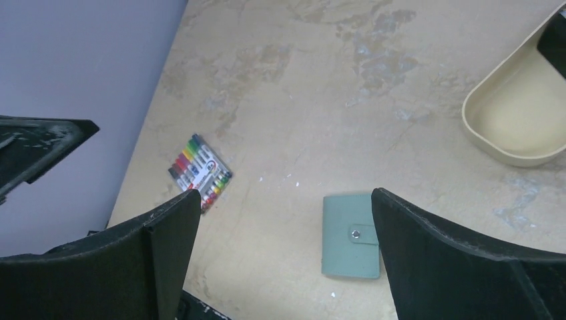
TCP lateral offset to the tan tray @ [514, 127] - 25.8 cm right
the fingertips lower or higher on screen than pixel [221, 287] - higher
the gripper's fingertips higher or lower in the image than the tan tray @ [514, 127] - lower
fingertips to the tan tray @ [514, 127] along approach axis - 15.5 cm
